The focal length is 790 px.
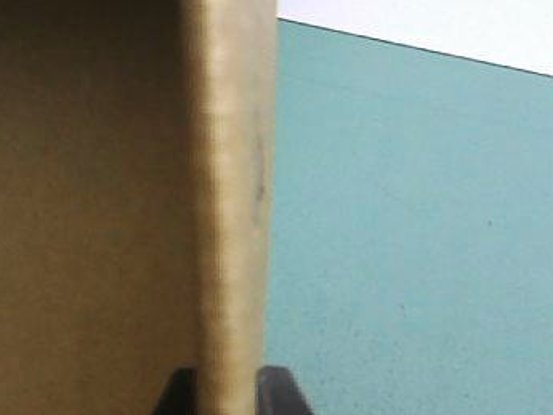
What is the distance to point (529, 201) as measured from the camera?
54.4 cm

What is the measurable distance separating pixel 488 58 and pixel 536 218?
162 millimetres

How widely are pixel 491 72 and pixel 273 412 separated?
0.541 meters

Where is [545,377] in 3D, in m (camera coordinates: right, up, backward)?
(0.156, -0.099, -0.475)

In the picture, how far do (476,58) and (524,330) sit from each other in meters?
0.245

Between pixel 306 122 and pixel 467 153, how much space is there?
112 mm

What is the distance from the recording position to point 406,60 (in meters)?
0.603

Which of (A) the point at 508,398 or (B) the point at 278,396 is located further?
(A) the point at 508,398

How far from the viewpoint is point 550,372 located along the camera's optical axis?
0.477 meters

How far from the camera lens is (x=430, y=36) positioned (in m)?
0.639

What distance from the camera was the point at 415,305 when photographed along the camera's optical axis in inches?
19.37

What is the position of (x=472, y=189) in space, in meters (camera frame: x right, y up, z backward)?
(0.131, 0.012, -0.544)

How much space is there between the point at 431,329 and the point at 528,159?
0.155m

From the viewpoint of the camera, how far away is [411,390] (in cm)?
46.3

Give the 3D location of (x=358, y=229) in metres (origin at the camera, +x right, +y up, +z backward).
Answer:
(0.053, -0.015, -0.518)

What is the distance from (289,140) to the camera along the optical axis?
553 millimetres

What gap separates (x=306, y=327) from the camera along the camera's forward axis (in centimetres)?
47.8

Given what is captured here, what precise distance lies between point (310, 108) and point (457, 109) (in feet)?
0.348

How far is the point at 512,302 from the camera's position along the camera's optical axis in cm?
50.0
